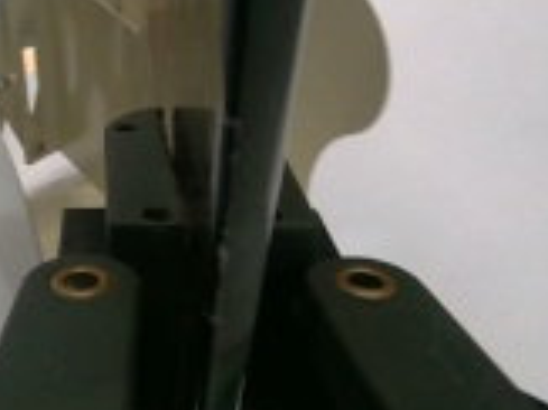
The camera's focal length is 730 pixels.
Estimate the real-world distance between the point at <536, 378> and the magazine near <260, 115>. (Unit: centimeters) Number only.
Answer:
39.3
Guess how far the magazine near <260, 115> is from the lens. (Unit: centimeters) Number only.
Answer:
6.1
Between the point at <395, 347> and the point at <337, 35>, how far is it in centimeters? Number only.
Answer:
28.4
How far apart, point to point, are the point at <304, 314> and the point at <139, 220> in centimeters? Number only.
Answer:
2.2
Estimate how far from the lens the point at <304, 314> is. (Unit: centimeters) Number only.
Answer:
8.1
